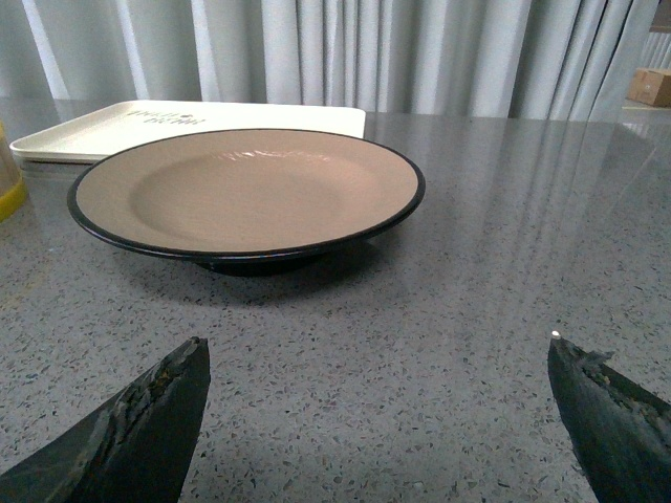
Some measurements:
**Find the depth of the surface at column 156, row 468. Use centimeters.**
Approximately 7.7 cm

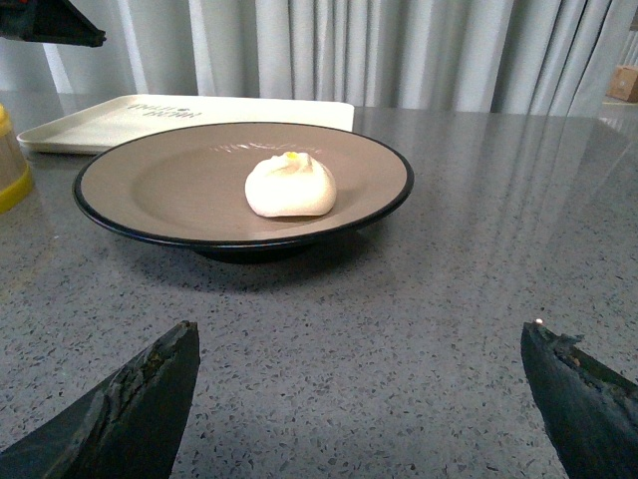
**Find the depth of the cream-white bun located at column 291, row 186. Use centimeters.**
Approximately 24.5 cm

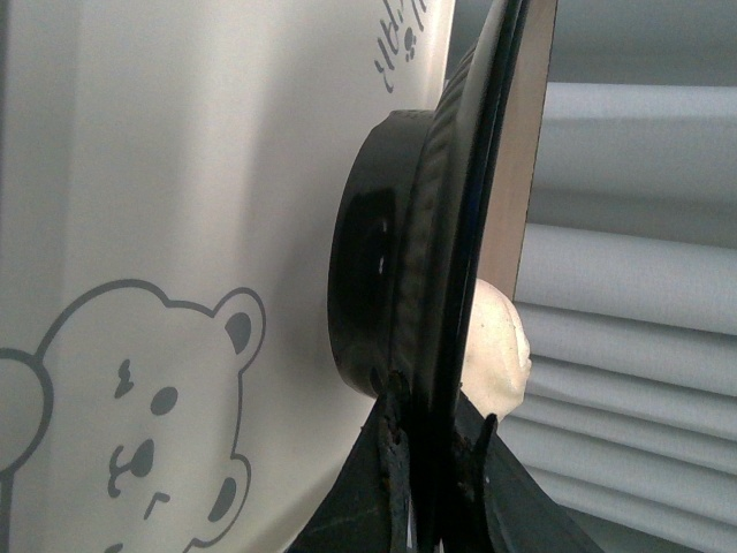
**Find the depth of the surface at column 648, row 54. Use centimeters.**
Approximately 33.3 cm

